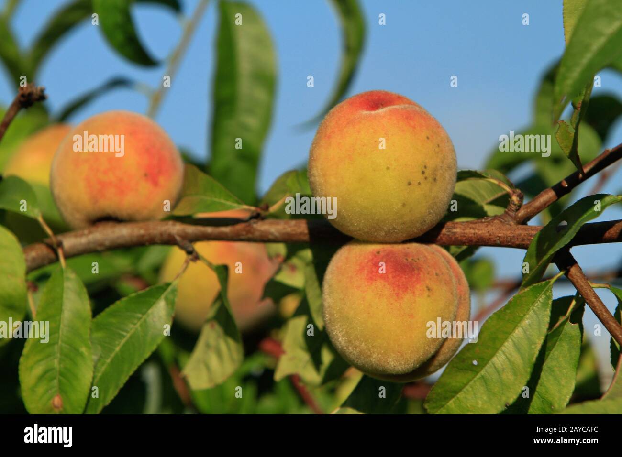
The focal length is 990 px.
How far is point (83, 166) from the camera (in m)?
0.502
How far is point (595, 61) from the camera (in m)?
0.323
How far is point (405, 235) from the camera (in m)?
0.434
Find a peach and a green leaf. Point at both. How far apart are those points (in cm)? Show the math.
Peach: pixel (383, 167), depth ≈ 41.7 cm
Green leaf: pixel (62, 349), depth ≈ 43.6 cm
Offset across the image ≈ 16.1 cm
Depth offset = 43.6 - 41.7 = 1.9 cm
Straight-line distance = sqrt(offset across the image^2 + depth offset^2) = sqrt(16.1^2 + 1.9^2) = 16.2 cm
